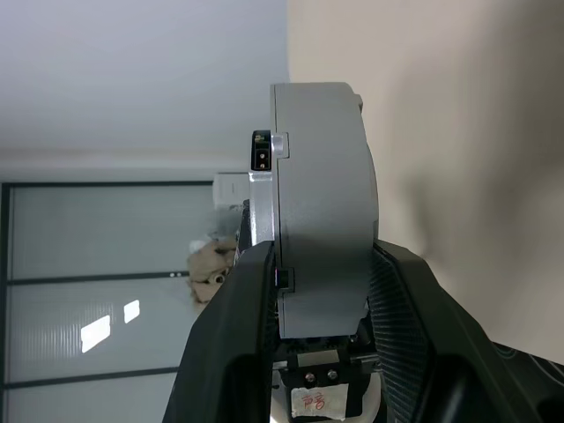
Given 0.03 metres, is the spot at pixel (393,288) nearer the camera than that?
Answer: nope
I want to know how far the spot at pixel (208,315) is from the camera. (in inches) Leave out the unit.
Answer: 2.7
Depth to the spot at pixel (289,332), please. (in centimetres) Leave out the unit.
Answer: 10.4
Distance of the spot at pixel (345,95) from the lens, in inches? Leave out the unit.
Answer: 4.3
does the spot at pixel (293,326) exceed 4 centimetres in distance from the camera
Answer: yep
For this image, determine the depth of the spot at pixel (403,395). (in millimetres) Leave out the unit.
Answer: 70
